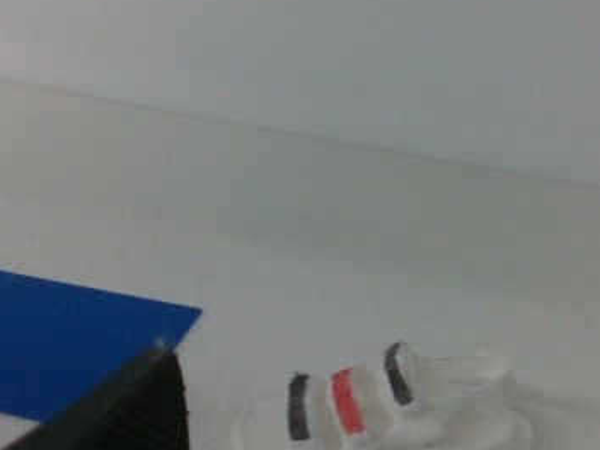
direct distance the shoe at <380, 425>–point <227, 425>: 0.084 meters.
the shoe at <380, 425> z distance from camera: 0.308 meters.
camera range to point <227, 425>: 0.359 meters.
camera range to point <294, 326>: 0.429 meters.
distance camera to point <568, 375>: 0.403 meters.
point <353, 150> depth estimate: 0.656 meters.
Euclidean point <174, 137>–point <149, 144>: 0.026 meters.
